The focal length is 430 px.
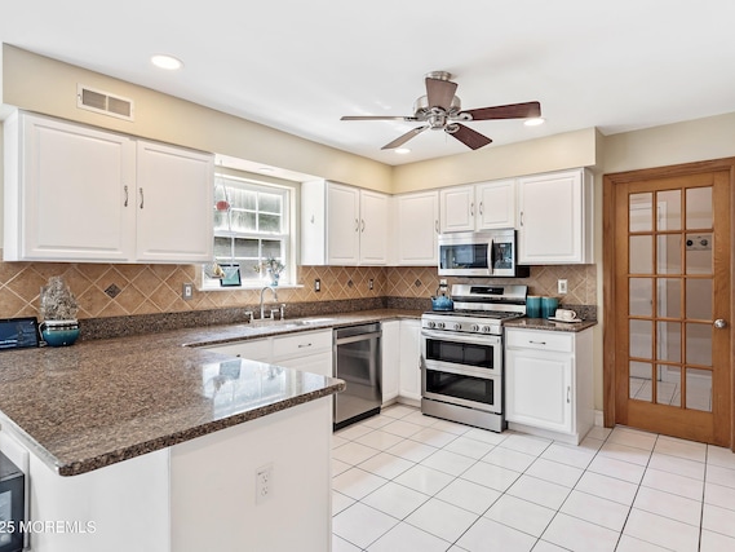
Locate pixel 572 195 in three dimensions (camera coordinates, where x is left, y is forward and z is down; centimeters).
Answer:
(-168, 349, -65)

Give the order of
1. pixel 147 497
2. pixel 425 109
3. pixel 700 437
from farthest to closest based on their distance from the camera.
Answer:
1. pixel 700 437
2. pixel 425 109
3. pixel 147 497

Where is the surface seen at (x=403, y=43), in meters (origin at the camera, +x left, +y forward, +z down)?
(-0.18, 2.18, -1.17)

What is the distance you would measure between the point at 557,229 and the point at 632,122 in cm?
97

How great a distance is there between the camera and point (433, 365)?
3928 mm

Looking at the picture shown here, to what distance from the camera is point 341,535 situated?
2201mm

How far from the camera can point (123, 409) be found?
135 centimetres

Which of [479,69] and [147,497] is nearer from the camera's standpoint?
[147,497]

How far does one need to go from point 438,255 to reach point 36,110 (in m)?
3.20

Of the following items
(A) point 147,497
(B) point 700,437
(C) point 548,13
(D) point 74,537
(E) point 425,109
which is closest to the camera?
(A) point 147,497

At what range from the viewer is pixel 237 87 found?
8.96ft

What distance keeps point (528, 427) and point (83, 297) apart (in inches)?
132

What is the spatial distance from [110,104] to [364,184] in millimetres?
2311

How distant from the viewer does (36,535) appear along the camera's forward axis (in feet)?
6.11

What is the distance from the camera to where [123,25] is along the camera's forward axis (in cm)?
206

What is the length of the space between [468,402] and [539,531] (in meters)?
1.54

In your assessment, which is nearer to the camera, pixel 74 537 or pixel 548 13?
pixel 74 537

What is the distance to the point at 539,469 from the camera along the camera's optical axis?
2.88 metres

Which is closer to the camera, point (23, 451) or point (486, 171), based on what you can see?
point (23, 451)

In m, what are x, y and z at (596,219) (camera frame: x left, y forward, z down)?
(-1.95, 3.64, -0.48)

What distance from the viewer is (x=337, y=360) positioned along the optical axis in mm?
3601

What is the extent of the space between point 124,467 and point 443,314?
2900 mm

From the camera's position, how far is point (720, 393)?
319 cm
